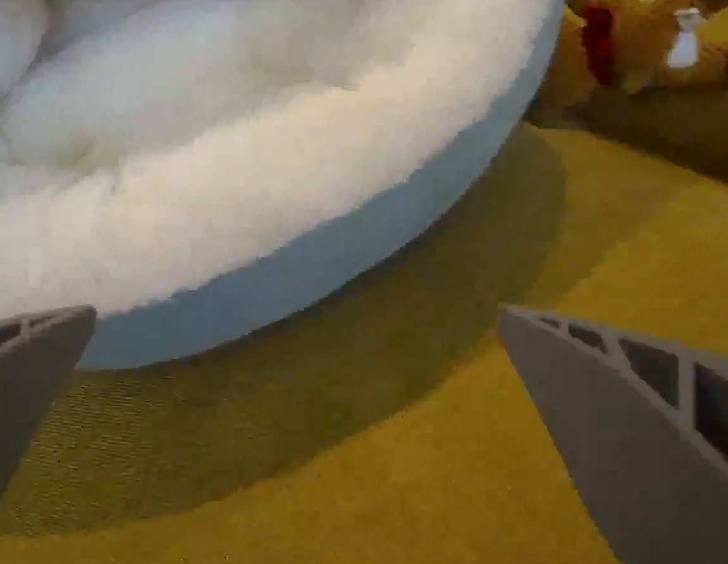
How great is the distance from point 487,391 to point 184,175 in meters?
0.152

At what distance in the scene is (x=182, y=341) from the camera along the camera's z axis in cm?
27.0

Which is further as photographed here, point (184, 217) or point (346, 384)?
point (346, 384)

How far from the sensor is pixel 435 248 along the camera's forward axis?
34.4cm

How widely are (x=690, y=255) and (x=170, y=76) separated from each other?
1.125 ft

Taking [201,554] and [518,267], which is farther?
[518,267]

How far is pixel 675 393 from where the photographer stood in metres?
0.082

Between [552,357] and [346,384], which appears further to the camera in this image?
[346,384]

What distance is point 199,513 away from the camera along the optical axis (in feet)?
0.840

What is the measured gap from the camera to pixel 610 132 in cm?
44.0

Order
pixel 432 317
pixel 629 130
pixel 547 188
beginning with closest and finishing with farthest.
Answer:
pixel 432 317 < pixel 547 188 < pixel 629 130

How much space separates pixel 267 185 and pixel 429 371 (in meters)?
0.106

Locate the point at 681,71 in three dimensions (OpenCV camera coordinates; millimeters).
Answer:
(212, -132, 391)

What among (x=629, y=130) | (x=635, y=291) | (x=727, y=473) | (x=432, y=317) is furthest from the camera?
(x=629, y=130)

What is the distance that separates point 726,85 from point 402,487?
1.132 ft

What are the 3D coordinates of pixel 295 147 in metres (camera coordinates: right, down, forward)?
(-0.027, -0.054, 0.252)

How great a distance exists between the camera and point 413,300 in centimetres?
31.6

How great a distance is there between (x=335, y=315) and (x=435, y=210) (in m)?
0.077

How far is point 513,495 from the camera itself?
0.225 meters

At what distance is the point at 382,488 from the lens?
9.54 inches

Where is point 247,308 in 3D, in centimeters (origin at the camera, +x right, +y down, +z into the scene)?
(-4.8, 1.4, 26.6)

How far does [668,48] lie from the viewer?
1.246ft

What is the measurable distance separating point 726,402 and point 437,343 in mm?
211
